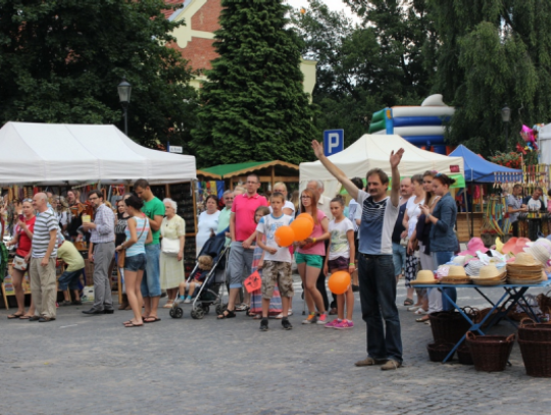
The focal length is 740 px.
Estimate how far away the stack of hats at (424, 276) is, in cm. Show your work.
Edge pixels: (410, 281), (438, 281)
True size ≈ 27.8 cm
Size in pixels = 438 - 410 = 28 px
Depth = focal length * true size / size in pixels = 740 * 27.8 / 28 = 734.7 cm
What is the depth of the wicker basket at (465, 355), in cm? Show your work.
Edge pixels: (463, 342), (469, 365)
True size ≈ 22.7 cm
Size in pixels = sqrt((469 - 463)^2 + (365 - 342)^2) = 24 px
Depth = focal length * true size / size in pixels = 740 * 22.7 / 24 = 699.9 cm
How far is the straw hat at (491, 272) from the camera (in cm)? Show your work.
Edge pixels: (479, 272), (505, 271)
True size ≈ 25.9 cm
Size in pixels = sqrt((505 - 479)^2 + (272 - 271)^2) = 26 px
Depth = focal length * true size / size in pixels = 740 * 25.9 / 26 = 737.2 cm
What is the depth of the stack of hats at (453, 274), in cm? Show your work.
Edge pixels: (439, 279), (470, 280)
True size ≈ 30.3 cm
Size in pixels = sqrt((470 - 439)^2 + (280 - 279)^2) = 31 px
Depth = focal length * true size / size in pixels = 740 * 30.3 / 31 = 723.3 cm
